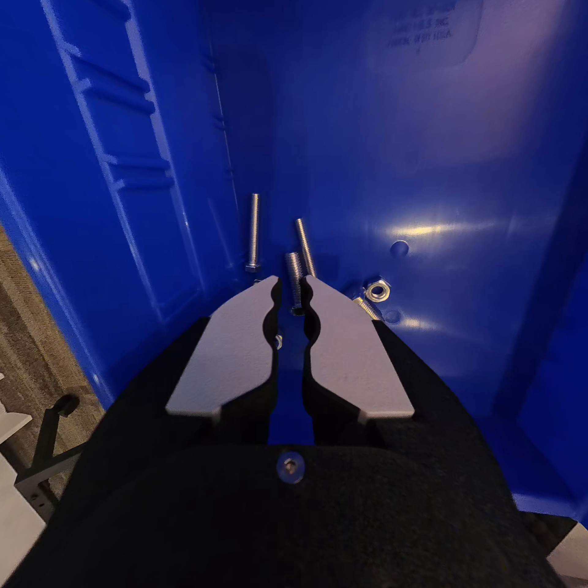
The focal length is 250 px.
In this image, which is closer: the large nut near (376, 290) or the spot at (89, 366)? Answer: the spot at (89, 366)
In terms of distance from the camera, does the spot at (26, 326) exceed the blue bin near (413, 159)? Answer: yes
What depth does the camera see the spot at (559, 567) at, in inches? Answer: 9.7 in
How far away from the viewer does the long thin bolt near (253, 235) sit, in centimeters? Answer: 14.2 cm
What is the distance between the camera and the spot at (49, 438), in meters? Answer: 1.186 m
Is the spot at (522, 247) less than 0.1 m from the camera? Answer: no
